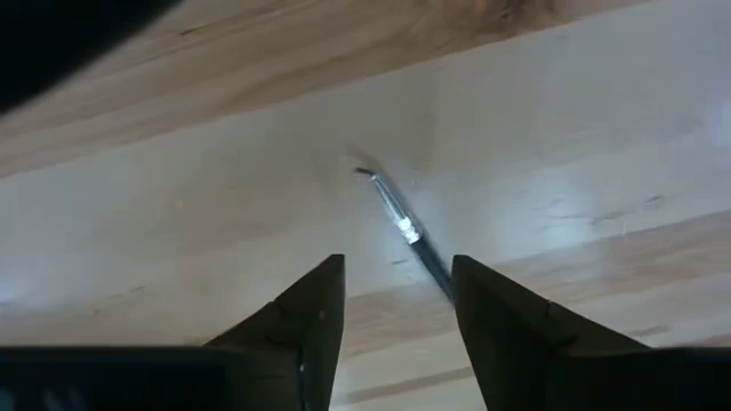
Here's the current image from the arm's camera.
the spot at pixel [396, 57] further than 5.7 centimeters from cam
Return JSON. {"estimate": true}
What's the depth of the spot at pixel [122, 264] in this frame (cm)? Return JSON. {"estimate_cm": 12.4}
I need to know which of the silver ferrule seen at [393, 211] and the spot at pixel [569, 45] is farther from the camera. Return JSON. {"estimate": "silver ferrule seen at [393, 211]"}
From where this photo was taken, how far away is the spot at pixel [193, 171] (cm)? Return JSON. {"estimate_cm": 10.3}
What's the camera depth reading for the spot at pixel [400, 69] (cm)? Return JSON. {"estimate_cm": 9.1}
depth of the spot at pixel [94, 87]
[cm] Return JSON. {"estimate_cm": 8.5}
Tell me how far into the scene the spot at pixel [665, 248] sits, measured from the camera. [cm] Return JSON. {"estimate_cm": 15.6}
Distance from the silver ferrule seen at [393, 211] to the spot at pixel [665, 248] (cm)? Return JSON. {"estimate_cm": 12.4}
